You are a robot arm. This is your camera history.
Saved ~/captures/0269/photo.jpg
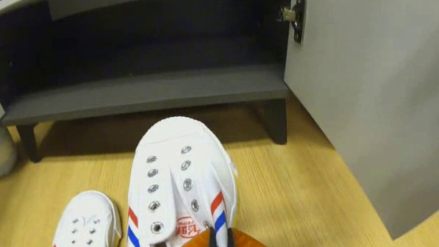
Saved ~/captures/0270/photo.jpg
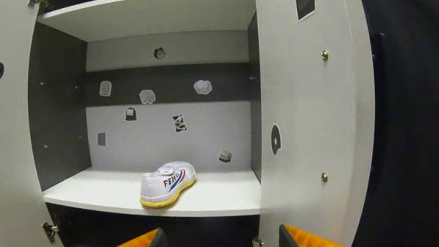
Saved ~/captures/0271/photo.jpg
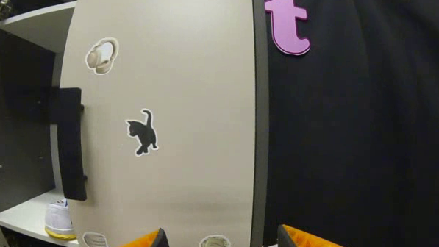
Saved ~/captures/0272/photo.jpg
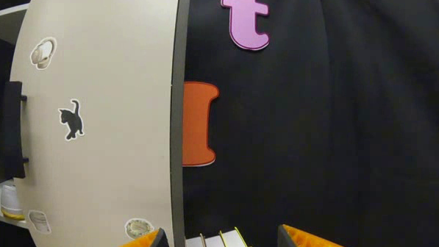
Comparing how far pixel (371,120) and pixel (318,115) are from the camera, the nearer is pixel (371,120).
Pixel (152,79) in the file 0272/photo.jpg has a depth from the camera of 0.309 metres.
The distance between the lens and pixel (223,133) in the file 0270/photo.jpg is 0.697 metres.
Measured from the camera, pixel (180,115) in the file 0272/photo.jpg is 0.313 metres away.
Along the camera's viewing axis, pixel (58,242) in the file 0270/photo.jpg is 0.391 metres out.
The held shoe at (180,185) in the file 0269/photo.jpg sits 0.156 metres from the camera.
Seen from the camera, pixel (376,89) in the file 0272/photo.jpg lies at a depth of 0.766 metres.
